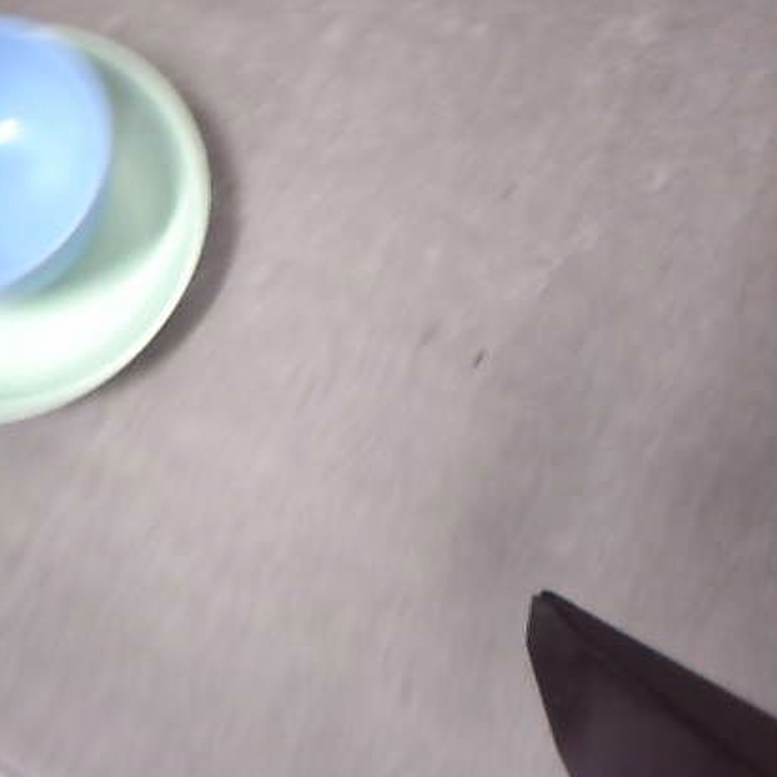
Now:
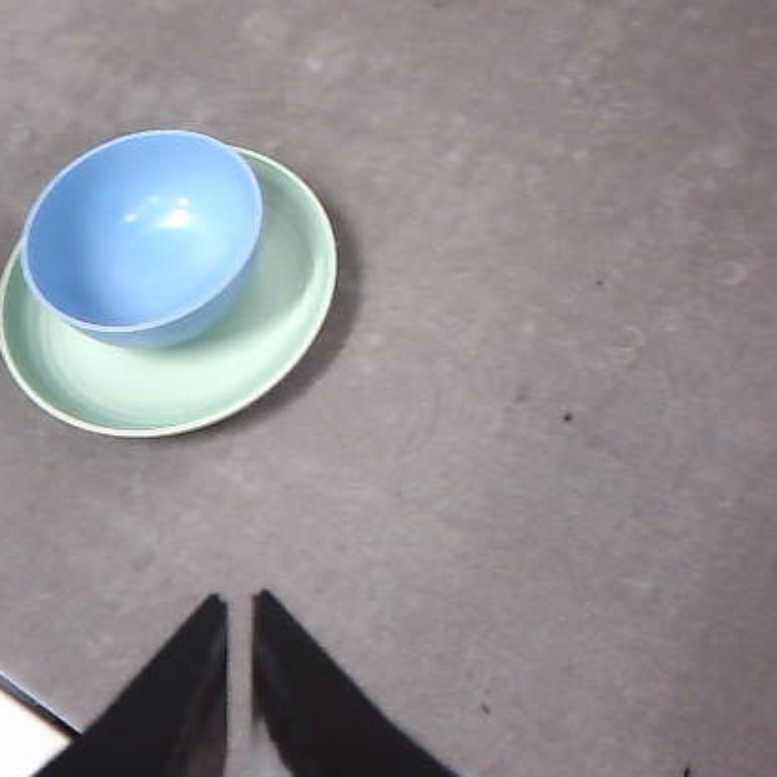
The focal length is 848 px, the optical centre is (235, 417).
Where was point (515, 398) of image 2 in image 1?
[422, 338]
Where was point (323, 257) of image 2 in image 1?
[191, 171]
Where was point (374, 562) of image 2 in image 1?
[277, 540]
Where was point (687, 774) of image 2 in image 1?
hidden
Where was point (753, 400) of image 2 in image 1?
[674, 325]
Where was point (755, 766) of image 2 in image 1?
hidden
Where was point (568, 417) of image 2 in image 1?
[480, 358]
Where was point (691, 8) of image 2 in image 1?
out of view
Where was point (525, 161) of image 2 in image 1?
[420, 39]
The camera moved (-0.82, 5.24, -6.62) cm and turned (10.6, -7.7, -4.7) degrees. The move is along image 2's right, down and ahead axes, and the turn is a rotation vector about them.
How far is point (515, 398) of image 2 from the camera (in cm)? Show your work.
Match in image 1: (422, 338)
Lens distortion: small
Corrected for the turn = (422, 338) rotated by (-10.6, 7.7, 4.7) degrees = (546, 517)
Disparity in y = 517 - 398 = 119 px
Pixels from centre = 517 - 417 = 100 px
Depth = (focal length * move down - pixels from centre * move ahead) / disparity = (848 * 5.24 - 100 * (-6.62)) / 119 = (4443.52 - (-662)) / 119 = 5105.52 / 119 = 42.9 cm
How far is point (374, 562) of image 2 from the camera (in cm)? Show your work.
Match in image 1: (277, 540)
Lens distortion: small
Corrected for the turn = (277, 540) rotated by (-10.6, 7.7, 4.7) degrees = (380, 718)
Disparity in y = 718 - 562 = 156 px
Pixels from centre = 718 - 417 = 301 px
Depth = (focal length * move down - pixels from centre * move ahead) / disparity = (848 * 5.24 - 301 * (-6.62)) / 156 = (4443.52 - (-1992.62)) / 156 = 6436.14 / 156 = 41.3 cm
